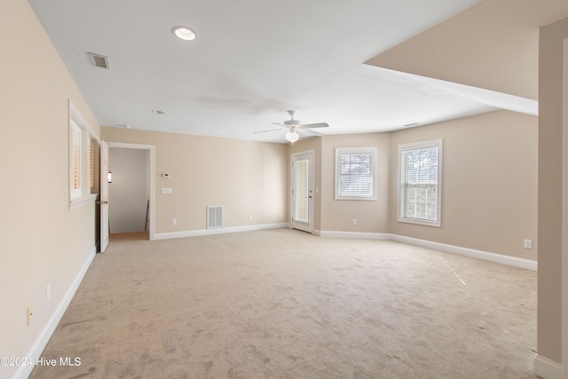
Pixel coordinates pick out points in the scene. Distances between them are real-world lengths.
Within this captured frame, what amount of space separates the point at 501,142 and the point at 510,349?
3.57 m

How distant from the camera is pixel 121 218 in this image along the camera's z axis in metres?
7.46

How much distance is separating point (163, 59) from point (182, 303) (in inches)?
100

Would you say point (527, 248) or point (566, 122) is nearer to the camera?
point (566, 122)

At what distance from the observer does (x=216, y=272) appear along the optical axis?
394 cm

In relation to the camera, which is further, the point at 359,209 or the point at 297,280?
the point at 359,209

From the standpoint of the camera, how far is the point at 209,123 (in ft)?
18.0

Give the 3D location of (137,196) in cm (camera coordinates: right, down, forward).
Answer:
(-420, 20, 768)

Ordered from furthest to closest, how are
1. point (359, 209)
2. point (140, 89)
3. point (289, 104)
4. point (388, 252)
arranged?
point (359, 209), point (388, 252), point (289, 104), point (140, 89)

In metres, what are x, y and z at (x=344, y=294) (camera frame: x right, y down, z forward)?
(0.71, 1.23, 3.15)

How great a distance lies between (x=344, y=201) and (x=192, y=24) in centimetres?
528

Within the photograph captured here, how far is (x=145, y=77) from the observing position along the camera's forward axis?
10.4ft

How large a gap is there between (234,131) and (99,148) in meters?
2.74

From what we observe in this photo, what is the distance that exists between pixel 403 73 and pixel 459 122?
2.85 meters

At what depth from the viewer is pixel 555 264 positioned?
177 cm

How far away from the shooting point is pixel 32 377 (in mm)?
1774

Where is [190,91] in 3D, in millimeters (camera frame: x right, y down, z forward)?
(-1271, -1325, 3643)

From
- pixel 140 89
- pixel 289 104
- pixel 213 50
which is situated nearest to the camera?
pixel 213 50

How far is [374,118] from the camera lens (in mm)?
5012

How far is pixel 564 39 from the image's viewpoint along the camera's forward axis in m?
1.76

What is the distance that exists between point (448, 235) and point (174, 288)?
4917mm

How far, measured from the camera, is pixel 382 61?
2.70 meters

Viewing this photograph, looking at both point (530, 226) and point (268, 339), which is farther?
point (530, 226)
